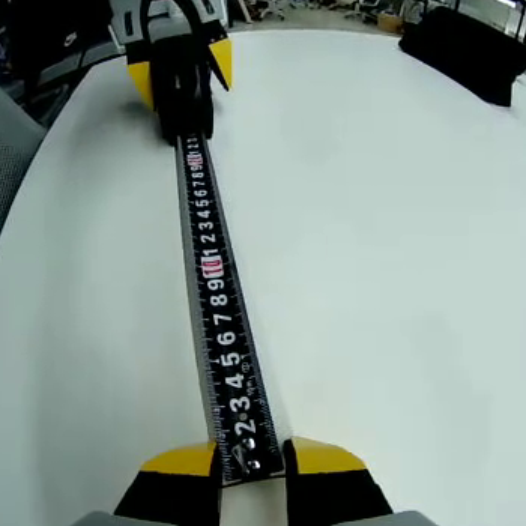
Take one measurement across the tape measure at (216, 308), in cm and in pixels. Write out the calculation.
True span ≈ 2.6 cm
Edge pixels: (191, 315), (244, 302)
Span in pixels = √((244 − 191)² + (315 − 302)²) = 55 px
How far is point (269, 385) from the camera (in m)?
0.14
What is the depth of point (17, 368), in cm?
14.9
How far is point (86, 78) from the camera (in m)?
0.40
